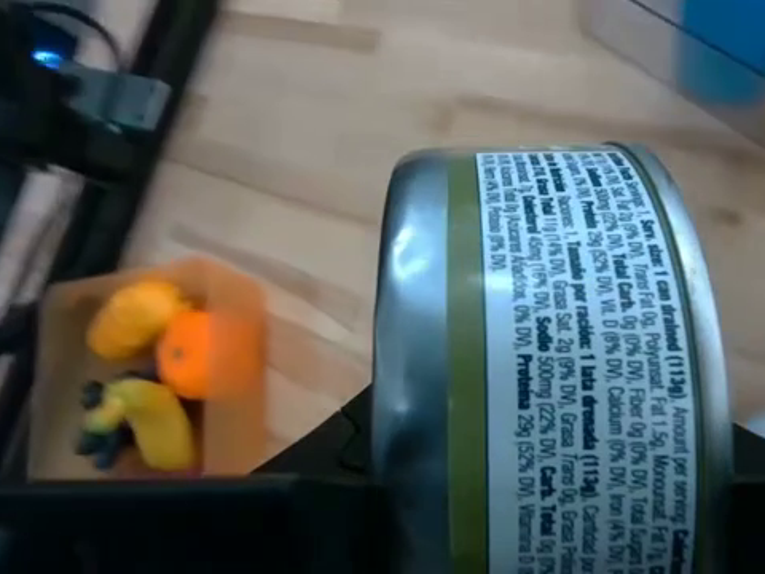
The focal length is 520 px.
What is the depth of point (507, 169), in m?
0.076
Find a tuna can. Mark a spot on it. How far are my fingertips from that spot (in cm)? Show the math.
Where the fingertips would meet: at (513, 377), depth ≈ 10.9 cm
Tuna can: at (553, 431), depth ≈ 5.7 cm
Forward = object depth − fingertip depth = 5.7 − 10.9 = -5.2 cm
Right of the fingertips ≈ -0.1 cm
Down from the fingertips ≈ -0.3 cm
Distance = √(forward² + right² + down²) = √((-5.2)² + (-0.1)² + (-0.3)²) = 5.2 cm
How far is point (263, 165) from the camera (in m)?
0.477
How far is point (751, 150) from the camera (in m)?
0.336
